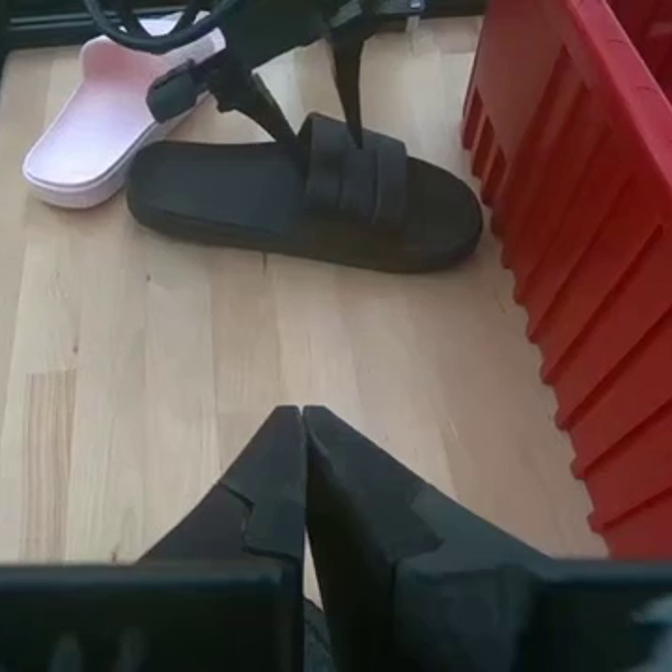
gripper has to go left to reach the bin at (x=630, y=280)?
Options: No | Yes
No

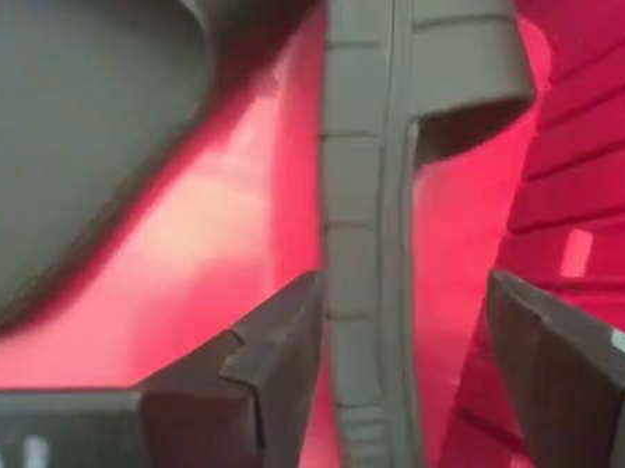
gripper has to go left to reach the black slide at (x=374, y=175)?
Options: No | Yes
Yes

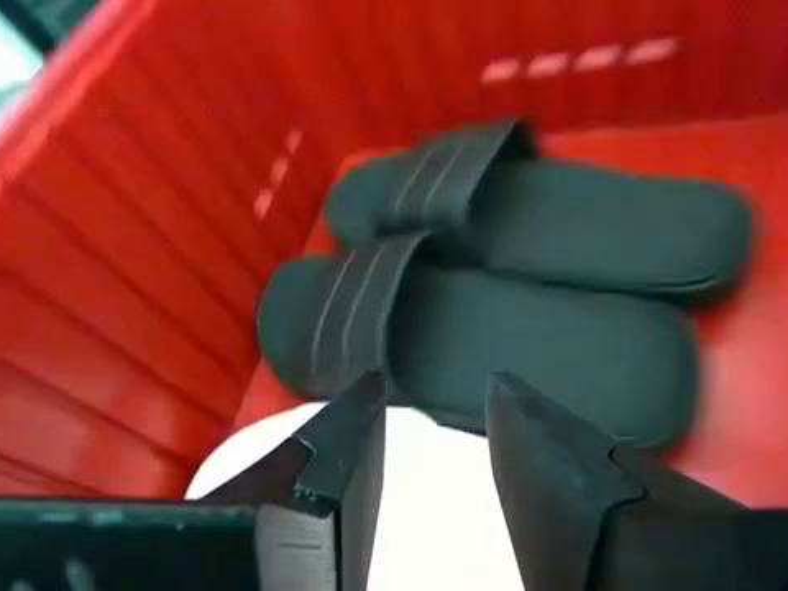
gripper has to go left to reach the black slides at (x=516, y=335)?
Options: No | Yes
No

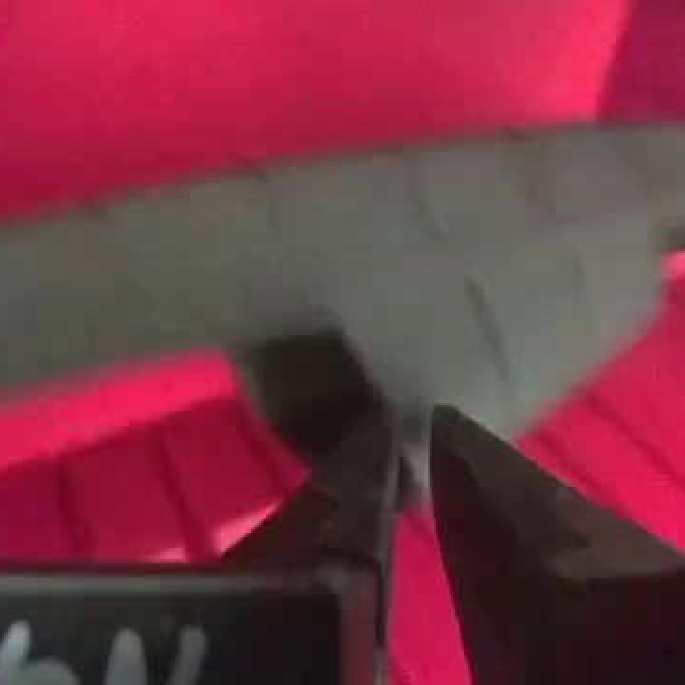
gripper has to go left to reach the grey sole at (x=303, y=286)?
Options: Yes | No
Yes

